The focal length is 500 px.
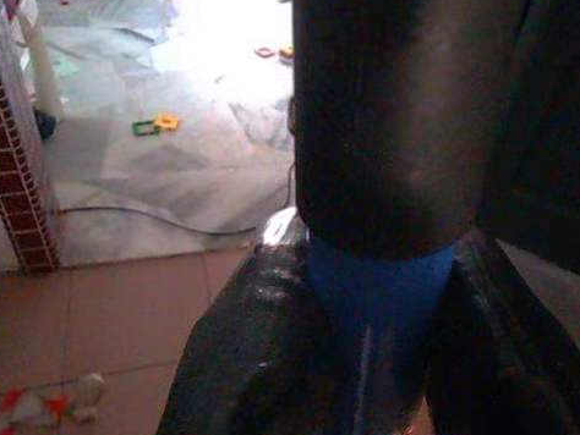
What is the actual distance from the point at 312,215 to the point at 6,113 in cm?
89.9

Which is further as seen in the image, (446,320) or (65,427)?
(65,427)

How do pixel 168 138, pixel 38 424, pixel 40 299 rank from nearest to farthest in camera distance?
pixel 38 424
pixel 40 299
pixel 168 138

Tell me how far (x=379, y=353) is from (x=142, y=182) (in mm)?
1255

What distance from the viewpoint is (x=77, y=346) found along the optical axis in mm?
935

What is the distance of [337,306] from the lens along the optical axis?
6.8cm

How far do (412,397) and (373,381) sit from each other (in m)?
0.01

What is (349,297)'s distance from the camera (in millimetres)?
66

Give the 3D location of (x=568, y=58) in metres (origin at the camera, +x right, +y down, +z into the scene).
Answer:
(0.551, -0.316, 0.932)

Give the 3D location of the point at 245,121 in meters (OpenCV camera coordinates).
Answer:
(-0.134, -0.293, 1.496)

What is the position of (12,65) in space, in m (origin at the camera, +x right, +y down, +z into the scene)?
(-0.476, -0.263, 0.860)

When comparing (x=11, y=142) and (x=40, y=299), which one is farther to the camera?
(x=40, y=299)

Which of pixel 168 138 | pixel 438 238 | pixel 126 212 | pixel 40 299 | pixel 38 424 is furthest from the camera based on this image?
pixel 168 138

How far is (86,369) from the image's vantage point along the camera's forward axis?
2.980 feet

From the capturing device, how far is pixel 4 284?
101.2cm

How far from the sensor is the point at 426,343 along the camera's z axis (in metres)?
0.07

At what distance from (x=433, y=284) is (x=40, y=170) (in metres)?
1.06

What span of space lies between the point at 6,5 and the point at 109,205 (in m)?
0.47

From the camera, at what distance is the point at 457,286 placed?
7.0cm

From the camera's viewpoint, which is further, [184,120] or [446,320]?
[184,120]

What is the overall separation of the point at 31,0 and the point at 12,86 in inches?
18.26

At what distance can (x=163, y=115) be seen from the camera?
4.851 ft

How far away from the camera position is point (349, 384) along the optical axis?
0.253 ft
